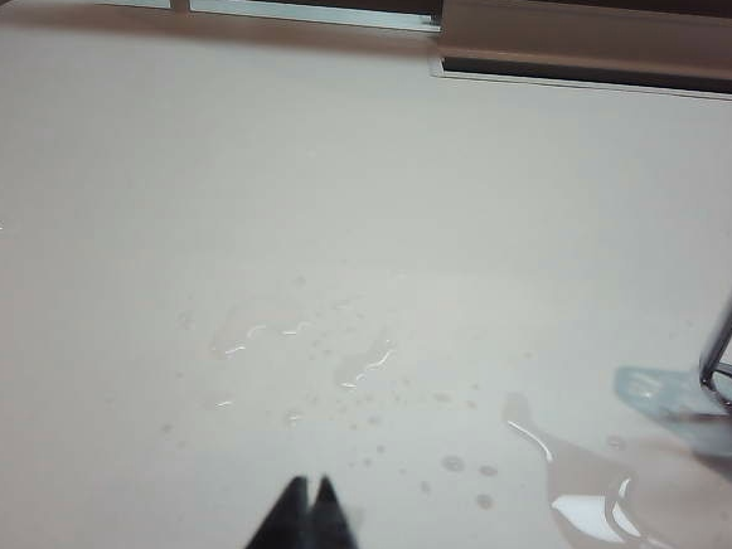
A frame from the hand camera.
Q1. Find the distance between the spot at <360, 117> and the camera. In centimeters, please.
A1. 50.1 centimeters

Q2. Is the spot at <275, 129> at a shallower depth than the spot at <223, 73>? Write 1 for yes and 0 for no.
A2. 1

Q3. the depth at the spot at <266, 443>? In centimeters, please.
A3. 23.7 centimeters

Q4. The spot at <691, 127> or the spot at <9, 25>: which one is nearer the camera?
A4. The spot at <691, 127>

